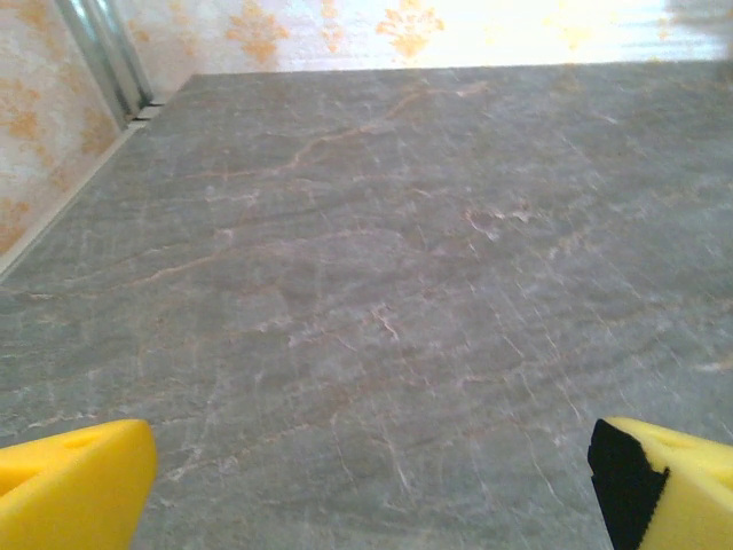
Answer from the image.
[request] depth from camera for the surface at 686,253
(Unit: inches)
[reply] 9.1
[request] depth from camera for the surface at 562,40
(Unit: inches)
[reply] 15.4
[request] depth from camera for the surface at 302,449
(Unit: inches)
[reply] 7.0
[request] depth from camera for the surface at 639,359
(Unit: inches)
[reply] 7.5
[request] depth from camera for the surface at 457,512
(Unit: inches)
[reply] 6.2
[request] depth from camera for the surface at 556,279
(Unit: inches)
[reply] 8.9
